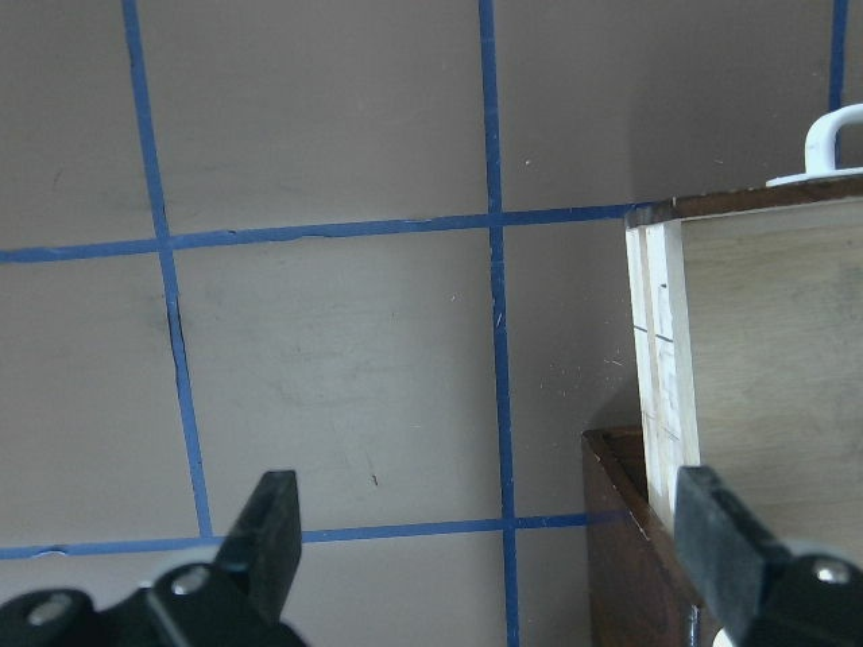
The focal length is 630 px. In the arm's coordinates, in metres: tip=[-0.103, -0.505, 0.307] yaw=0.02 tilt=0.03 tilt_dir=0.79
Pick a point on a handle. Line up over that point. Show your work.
Handle: pixel (819, 151)
Where the gripper would land: (458, 298)
Gap right in the picture ≈ 0.171 m
Gap up in the picture ≈ 0.089 m
Picture right, in the arm's axes = (cos(yaw), sin(yaw)) = (cos(0.02), sin(0.02)) = (1.000, 0.020)
Picture up, in the arm's axes = (-sin(yaw), cos(yaw)) = (-0.020, 1.000)
Move = gap right * picture right + gap up * picture up = 0.171 * (1.000, 0.020) + 0.089 * (-0.020, 1.000) = (0.169, 0.092) m
Target = tip + move = (-0.103, -0.505) + (0.169, 0.092) = (0.066, -0.413) m
Length of the move = sqrt(0.169^2 + 0.092^2) = 0.192 m
Lined up before moving (within 0.02 m)? 0.192 >= 0.02, so no
